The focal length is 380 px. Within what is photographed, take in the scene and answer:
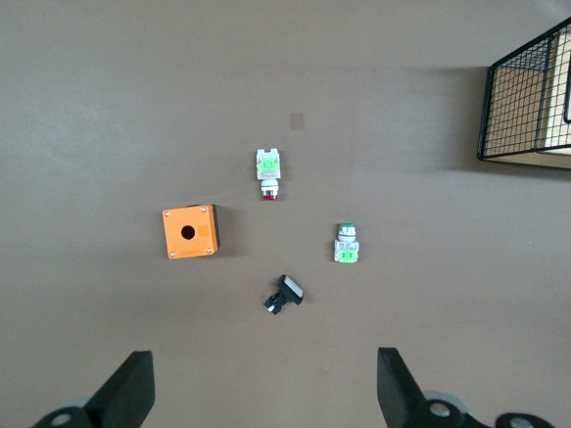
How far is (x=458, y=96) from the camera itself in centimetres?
63.2

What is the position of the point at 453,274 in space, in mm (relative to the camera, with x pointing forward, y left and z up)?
(656, -294, -106)

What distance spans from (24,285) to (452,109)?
2.611 feet

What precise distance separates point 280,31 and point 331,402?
647 mm

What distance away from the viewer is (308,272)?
65.7 cm

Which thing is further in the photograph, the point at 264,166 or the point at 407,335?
the point at 407,335

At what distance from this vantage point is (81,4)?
623 mm

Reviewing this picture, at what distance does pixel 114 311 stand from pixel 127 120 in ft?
1.084

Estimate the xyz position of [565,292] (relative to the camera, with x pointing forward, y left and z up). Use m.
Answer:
(0.657, -0.496, -0.139)

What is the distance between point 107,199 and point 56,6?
32.4 centimetres

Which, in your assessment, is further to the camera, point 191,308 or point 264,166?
point 191,308

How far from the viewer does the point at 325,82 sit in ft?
2.071

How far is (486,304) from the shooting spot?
66.0 centimetres

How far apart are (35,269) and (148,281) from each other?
0.644 feet

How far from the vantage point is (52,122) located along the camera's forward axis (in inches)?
25.16

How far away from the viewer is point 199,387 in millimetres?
676

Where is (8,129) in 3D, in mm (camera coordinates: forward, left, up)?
(640, 466, 141)

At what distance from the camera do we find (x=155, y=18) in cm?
62.4

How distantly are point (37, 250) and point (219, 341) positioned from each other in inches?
13.85

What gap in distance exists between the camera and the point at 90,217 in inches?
25.66
